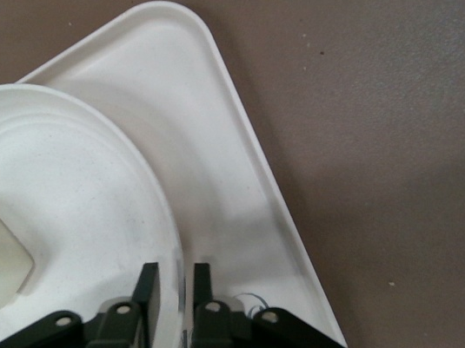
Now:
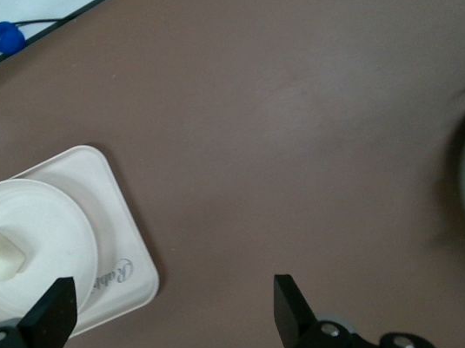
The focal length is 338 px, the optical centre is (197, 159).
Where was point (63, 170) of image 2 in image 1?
[114, 72]
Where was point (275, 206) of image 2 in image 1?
out of view
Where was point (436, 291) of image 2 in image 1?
out of view
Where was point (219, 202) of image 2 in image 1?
out of view
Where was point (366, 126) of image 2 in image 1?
out of view
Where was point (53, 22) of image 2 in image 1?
out of view
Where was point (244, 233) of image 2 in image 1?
out of view
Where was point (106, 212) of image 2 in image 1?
[208, 171]
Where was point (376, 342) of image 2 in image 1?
on the gripper
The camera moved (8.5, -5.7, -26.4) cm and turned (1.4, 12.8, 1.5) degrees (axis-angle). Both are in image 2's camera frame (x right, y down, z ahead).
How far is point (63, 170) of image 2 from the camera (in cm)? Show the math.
In image 1: (114, 72)
Lens distortion: small
Corrected for the turn = (114, 72) rotated by (-1.4, -12.8, -1.5) degrees = (26, 77)
Parallax in y = 77 - 170 = -93 px
Pixels from centre = 77 - 159 = -82 px
Depth = (focal length · move down - pixels from centre · move ahead) / parallax = (338 · (-5.7) - (-82) · (-26.4)) / (-93) = (-1926.6 - 2164.8) / (-93) = -4091.4 / (-93) = 44.0 cm
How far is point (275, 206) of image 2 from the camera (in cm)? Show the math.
In image 1: out of view, so can't triangulate
Depth ≈ 42.1 cm
